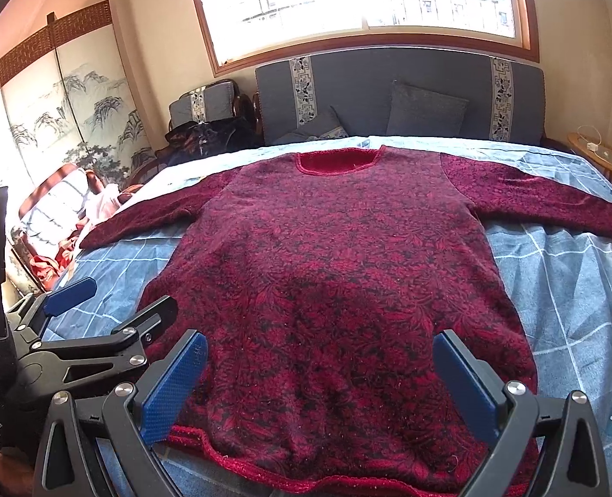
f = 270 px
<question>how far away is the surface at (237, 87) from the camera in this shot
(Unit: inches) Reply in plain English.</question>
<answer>Seen from the camera, the surface at (237, 87) lies at a depth of 57.3 inches.</answer>
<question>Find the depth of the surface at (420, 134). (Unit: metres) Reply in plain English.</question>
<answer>The distance between the lens and the surface at (420, 134) is 1.066 metres.</answer>
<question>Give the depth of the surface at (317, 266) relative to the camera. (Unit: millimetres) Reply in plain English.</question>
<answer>The distance from the camera to the surface at (317, 266) is 252 millimetres.</answer>
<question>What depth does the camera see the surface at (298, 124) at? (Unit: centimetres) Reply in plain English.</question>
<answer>The camera sees the surface at (298, 124) at a depth of 136.1 centimetres.</answer>
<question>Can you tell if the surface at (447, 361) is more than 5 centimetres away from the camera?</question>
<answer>Yep.</answer>
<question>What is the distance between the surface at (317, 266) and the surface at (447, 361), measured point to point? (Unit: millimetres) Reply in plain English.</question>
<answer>The estimated distance from the surface at (447, 361) to the surface at (317, 266) is 171 millimetres.</answer>
